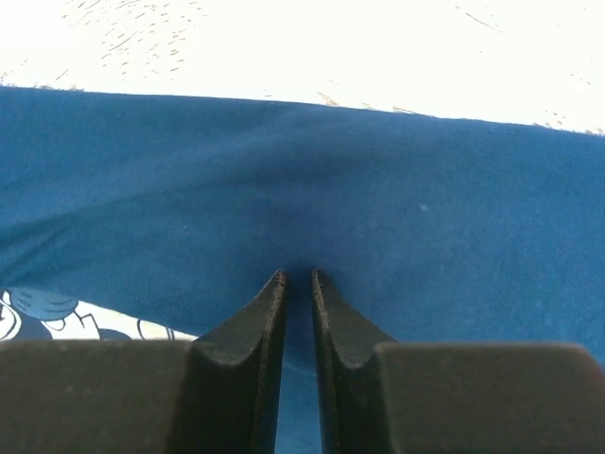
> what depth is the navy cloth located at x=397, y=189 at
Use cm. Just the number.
13.7
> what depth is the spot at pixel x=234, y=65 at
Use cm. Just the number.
13.8
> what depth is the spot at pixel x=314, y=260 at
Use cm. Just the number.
14.5
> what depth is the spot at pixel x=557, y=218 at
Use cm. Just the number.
13.5
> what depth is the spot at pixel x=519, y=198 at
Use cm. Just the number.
13.5
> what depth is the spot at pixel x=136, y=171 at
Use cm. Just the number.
14.6
